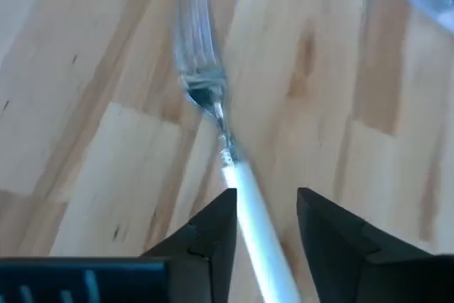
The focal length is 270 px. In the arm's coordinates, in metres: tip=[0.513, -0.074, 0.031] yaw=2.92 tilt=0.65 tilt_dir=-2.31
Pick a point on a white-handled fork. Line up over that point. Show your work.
White-handled fork: pixel (245, 200)
Going straight down, the gripper lands at: (243, 203)
Offset right in the picture ≈ 0.002 m
Offset up in the picture ≈ 0.001 m
Picture right, in the arm's axes = (cos(yaw), sin(yaw)) = (cos(2.92), sin(2.92)) = (-0.976, 0.220)
Picture up, in the arm's axes = (-sin(yaw), cos(yaw)) = (-0.220, -0.976)
Move = offset right · picture right + offset up · picture up = 0.002 · (-0.976, 0.220) + 0.001 · (-0.220, -0.976) = (-0.002, -0.001) m
New position = tip + move = (0.513, -0.074) + (-0.002, -0.001) = (0.511, -0.075) m
Distance to move = √((-0.002)² + (-0.001)²) = 0.002 m
Lined up already (within 0.02 m)? 0.002 < 0.02, so yes
